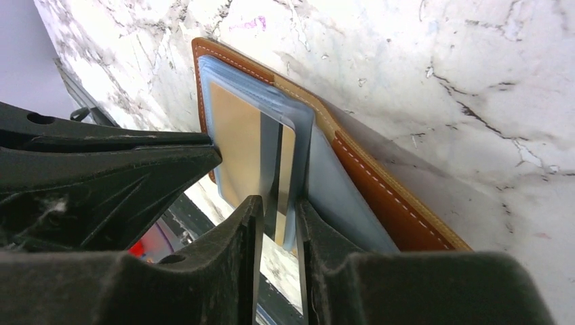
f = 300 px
Input: Which way is the top sleeve near (302, 129) from the fingertips, left or right, and how far?
Output: 11 millimeters to the right.
